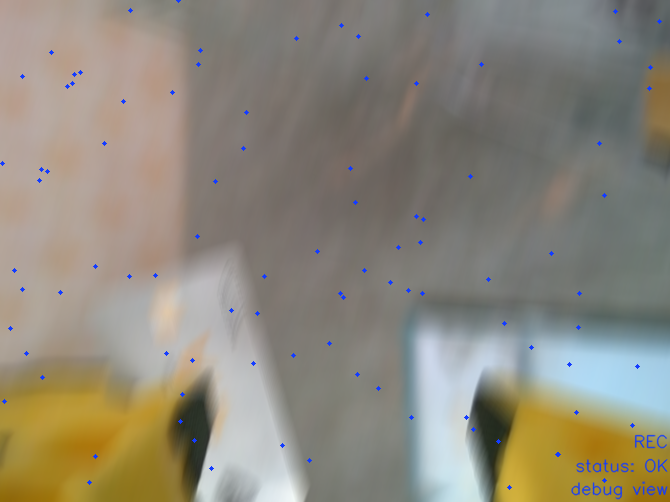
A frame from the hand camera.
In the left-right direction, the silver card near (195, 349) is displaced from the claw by 4.4 cm left.
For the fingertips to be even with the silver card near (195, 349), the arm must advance 2.8 cm.
